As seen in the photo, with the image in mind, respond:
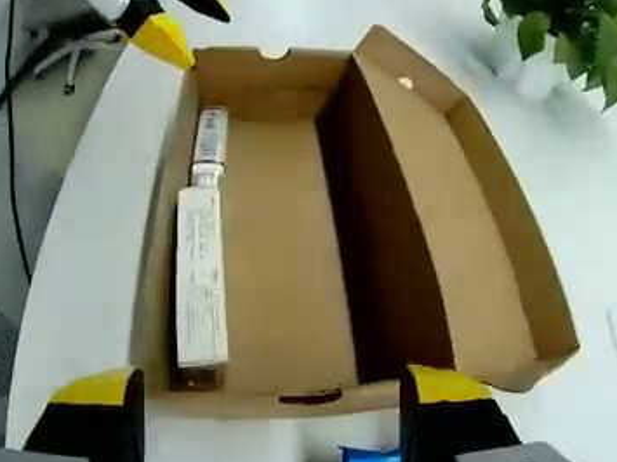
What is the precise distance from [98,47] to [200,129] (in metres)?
1.83

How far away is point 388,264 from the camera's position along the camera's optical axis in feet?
0.81

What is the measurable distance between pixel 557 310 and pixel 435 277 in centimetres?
15.3

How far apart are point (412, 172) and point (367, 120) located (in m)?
0.07

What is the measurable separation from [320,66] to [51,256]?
302 mm

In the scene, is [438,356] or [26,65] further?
[26,65]

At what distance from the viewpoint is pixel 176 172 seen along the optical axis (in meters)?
0.24

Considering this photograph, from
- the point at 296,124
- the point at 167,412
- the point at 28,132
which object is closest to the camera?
the point at 167,412

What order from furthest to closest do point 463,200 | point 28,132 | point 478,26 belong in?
1. point 28,132
2. point 478,26
3. point 463,200

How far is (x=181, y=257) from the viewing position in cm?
20.8

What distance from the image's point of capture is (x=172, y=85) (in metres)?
0.40

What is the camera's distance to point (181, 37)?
0.610 feet

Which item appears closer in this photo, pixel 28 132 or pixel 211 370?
pixel 211 370

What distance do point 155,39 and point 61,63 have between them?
6.955 ft

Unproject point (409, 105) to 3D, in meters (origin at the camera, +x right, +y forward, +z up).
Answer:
(0.099, 0.331, 0.120)

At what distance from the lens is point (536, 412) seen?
24.0cm

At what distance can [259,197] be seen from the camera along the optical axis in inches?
12.39

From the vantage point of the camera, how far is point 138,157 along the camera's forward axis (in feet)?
1.08

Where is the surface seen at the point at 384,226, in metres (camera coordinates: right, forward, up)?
(0.054, 0.255, 0.003)

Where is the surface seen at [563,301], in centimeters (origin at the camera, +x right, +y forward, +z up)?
(21.4, 24.7, -6.0)

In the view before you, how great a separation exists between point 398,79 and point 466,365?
29.3 cm

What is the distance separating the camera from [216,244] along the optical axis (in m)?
0.22
